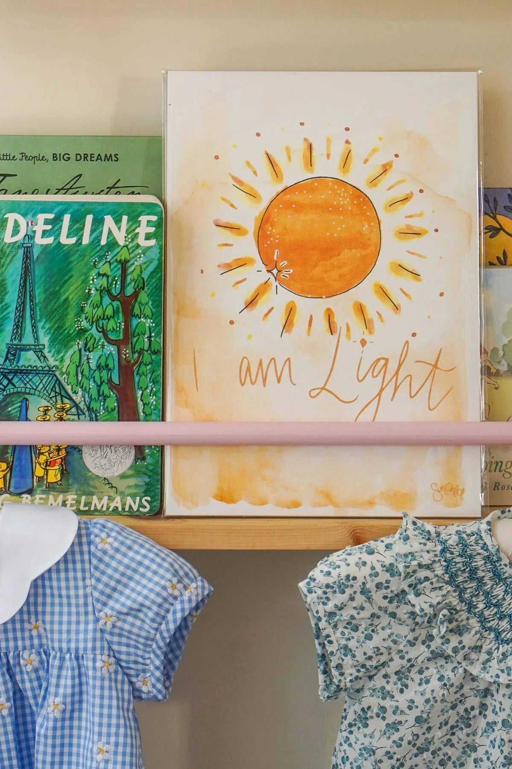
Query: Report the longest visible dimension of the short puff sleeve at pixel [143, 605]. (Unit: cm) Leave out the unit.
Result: 11.5
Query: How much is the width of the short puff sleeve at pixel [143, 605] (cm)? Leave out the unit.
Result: 7.5
